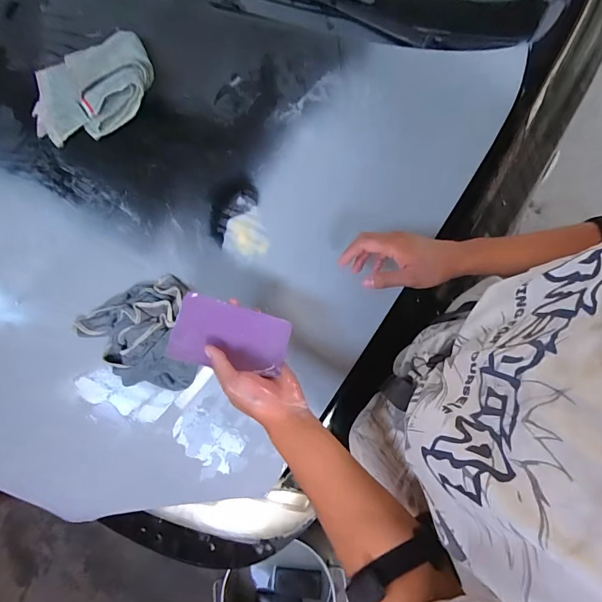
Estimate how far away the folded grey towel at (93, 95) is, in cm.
70.2
